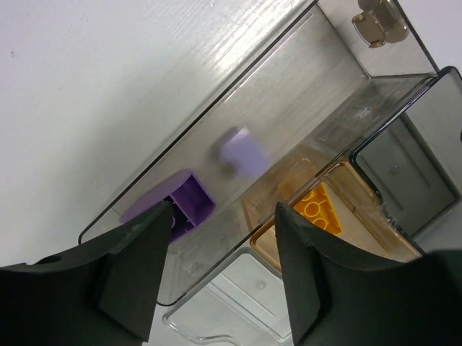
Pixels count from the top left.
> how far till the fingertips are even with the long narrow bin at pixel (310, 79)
Approx. 4.4 in
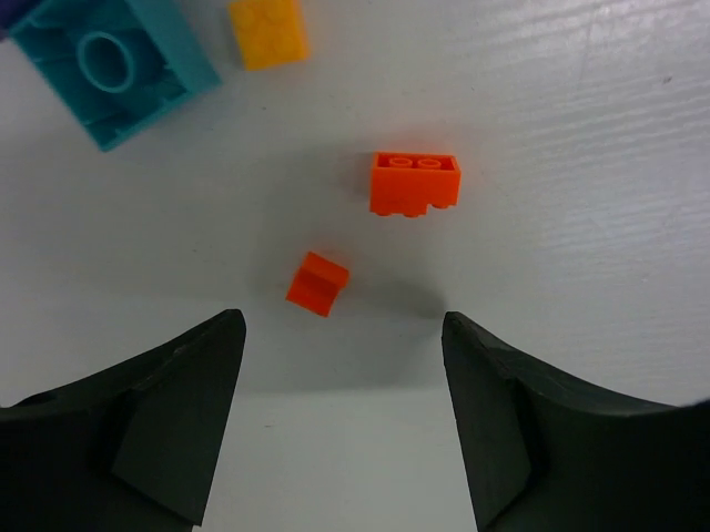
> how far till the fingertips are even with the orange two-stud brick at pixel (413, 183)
Approx. 0.5 in
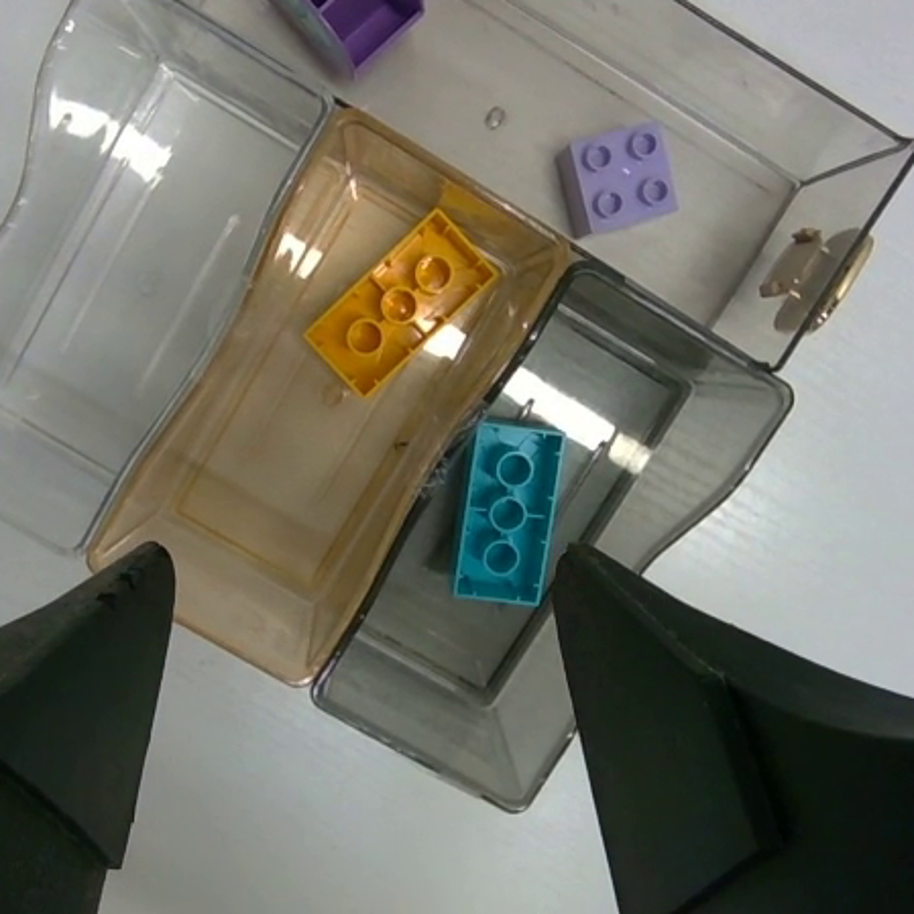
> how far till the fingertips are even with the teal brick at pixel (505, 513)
Approx. 3.5 in
